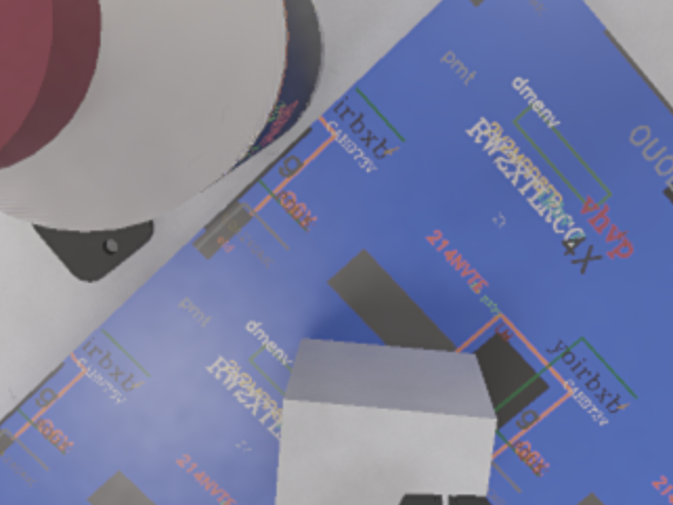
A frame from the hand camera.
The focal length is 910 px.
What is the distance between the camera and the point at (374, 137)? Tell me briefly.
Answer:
22.3cm.
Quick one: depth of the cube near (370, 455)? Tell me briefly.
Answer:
Looks like 19.2cm.
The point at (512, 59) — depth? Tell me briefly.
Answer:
It's about 21.8cm away.
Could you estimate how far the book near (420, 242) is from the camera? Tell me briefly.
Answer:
It's roughly 22.8cm from the lens.
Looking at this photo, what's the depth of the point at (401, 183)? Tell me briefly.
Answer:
The point at (401, 183) sits about 22.5cm away.
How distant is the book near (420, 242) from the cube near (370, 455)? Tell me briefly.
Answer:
About 6.0cm apart.
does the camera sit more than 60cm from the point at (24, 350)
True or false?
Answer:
False
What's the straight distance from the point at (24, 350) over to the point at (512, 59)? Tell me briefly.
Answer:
It comes to 15.0cm.
